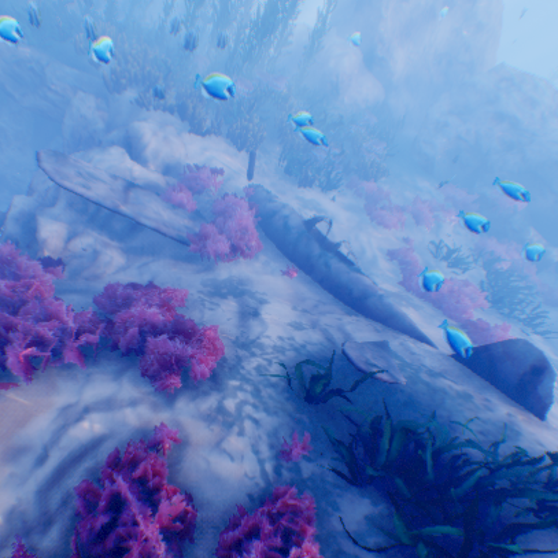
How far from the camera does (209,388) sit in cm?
582

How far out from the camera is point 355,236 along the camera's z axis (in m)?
15.6

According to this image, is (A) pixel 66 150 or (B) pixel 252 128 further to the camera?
(B) pixel 252 128

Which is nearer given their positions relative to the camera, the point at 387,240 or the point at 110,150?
the point at 110,150

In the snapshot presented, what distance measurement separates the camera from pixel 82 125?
14.6 m

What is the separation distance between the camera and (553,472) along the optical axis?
566 centimetres

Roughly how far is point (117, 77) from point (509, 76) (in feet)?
62.3

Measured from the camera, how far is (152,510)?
4.02 m

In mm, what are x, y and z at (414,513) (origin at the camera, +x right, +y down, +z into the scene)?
(1519, 2646, 4757)

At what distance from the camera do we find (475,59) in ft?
83.8

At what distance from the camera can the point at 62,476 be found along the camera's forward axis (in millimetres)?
4176

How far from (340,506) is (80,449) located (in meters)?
3.02

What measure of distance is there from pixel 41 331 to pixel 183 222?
19.0 ft

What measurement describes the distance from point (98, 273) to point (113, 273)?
35 cm

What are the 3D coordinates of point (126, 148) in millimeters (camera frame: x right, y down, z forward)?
(-4720, -3908, 13781)

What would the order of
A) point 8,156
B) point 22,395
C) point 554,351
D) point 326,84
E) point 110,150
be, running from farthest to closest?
1. point 326,84
2. point 8,156
3. point 554,351
4. point 110,150
5. point 22,395

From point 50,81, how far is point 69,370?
13.1 m

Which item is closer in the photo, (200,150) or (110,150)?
(110,150)

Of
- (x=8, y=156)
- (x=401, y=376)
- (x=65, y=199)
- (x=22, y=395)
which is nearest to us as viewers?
(x=22, y=395)

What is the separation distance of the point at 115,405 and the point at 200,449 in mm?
1207

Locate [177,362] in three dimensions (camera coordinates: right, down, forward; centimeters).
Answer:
(-139, 115, 577)

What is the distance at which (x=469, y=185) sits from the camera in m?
21.9

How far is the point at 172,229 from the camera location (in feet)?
33.6
